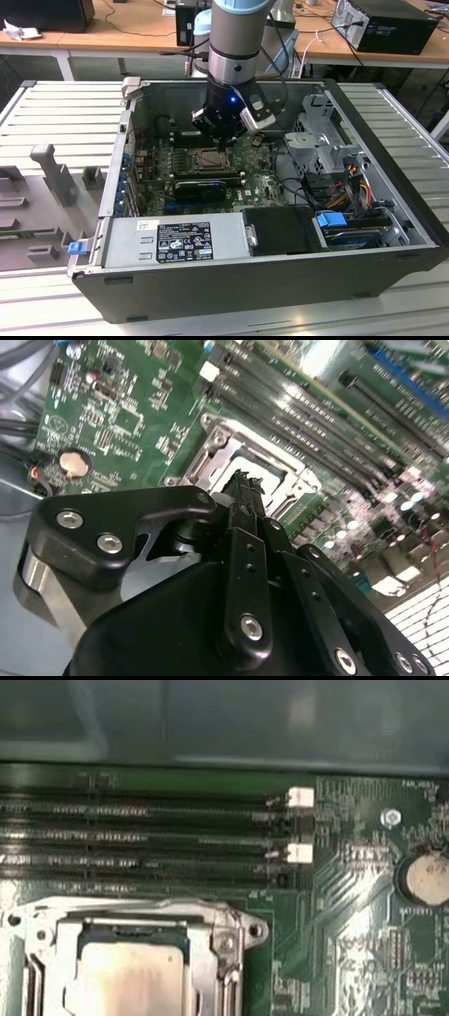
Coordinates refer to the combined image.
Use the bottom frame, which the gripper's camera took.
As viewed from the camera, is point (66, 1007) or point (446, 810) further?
point (446, 810)

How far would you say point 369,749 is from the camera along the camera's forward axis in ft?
0.660

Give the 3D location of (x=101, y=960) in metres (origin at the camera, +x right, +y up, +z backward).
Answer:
(-0.046, -0.042, -0.199)

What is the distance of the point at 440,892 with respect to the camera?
0.720 ft

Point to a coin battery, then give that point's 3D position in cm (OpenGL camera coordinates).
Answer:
[429, 877], at (7.7, -1.2, -22.0)

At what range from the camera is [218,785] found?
0.714ft

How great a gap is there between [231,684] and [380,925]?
12.0 cm

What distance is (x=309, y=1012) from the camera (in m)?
0.214

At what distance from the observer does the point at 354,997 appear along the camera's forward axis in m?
0.217

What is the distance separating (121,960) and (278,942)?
0.201ft

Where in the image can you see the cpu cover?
(36, 986)

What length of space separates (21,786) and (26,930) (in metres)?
0.057

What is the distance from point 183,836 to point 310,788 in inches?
1.99

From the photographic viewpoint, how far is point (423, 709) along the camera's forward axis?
164mm

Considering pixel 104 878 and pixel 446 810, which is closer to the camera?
pixel 104 878

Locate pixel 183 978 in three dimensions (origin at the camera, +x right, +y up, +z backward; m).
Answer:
(-0.015, -0.049, -0.202)

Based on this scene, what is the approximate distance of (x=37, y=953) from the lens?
201mm

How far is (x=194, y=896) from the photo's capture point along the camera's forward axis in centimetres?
21.2
